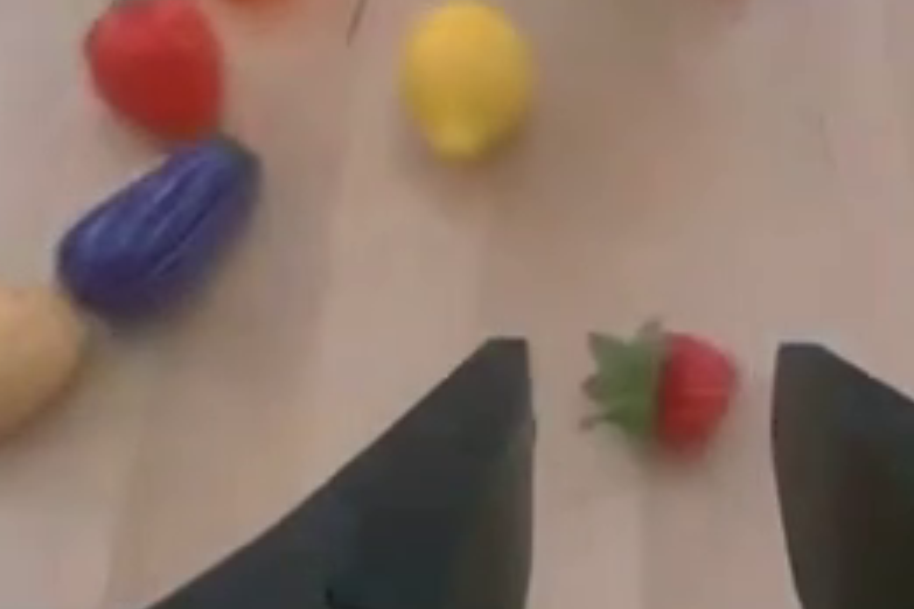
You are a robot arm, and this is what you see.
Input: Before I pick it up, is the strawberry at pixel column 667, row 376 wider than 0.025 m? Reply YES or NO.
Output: YES
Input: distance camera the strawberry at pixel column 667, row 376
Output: 0.307 m
